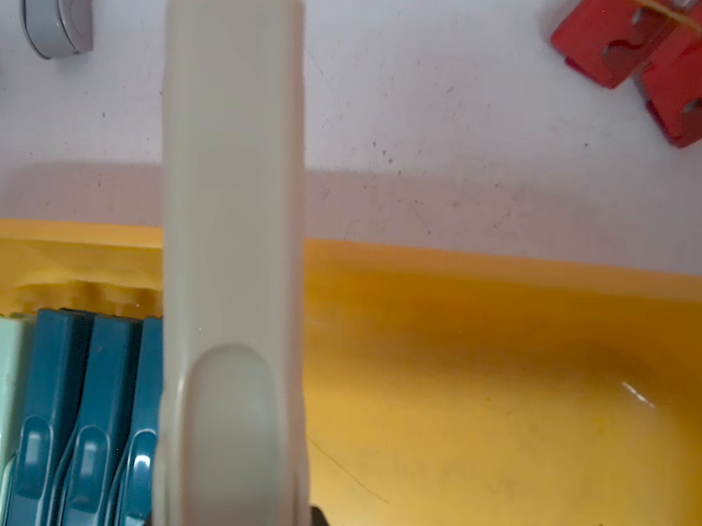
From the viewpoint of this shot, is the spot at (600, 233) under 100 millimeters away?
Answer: No
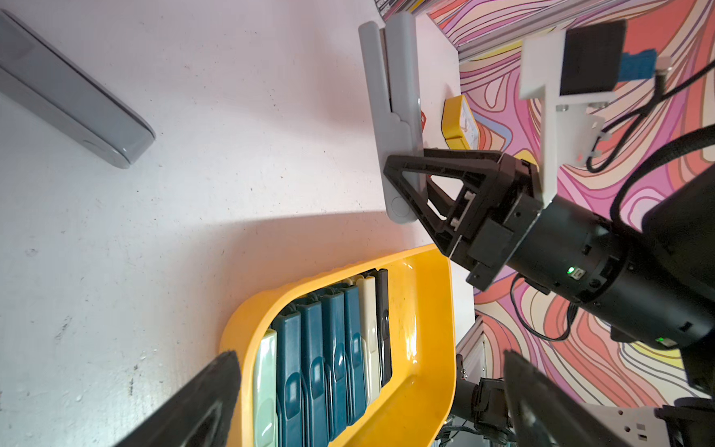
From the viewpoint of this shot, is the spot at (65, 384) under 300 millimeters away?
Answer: Yes
